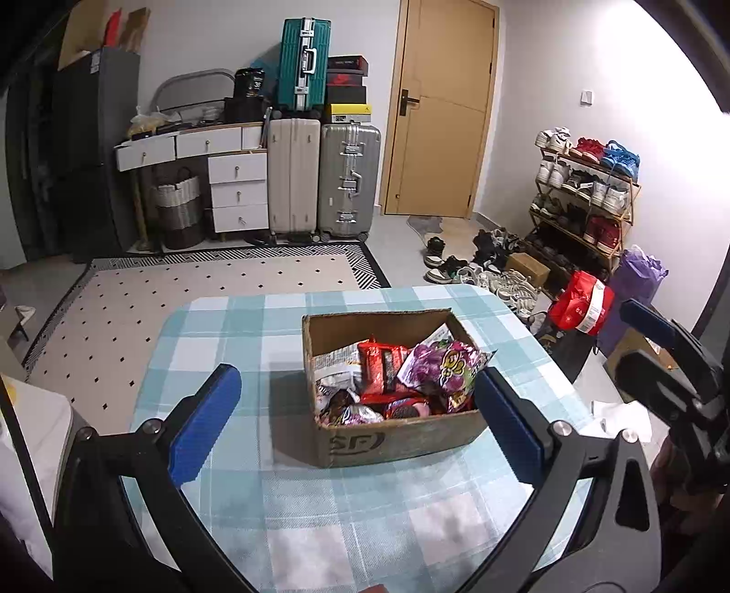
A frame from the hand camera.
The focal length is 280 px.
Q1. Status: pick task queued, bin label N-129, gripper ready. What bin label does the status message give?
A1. N-129

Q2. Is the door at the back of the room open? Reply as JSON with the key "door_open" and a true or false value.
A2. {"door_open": false}

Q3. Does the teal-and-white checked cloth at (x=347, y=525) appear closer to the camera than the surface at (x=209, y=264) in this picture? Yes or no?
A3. Yes.

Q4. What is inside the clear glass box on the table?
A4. Shiny packets, but the box is brown cardboard.

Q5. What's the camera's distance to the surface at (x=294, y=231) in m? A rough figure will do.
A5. 1.7

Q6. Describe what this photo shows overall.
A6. A table with a light teal and white checked cloth holds an open box of colourful packets, with two dark gripper arms reaching in from the bottom. Behind it are suitcases, a white desk with drawers, a rug and a door. Shoes sit on a rack and on the floor to the right.

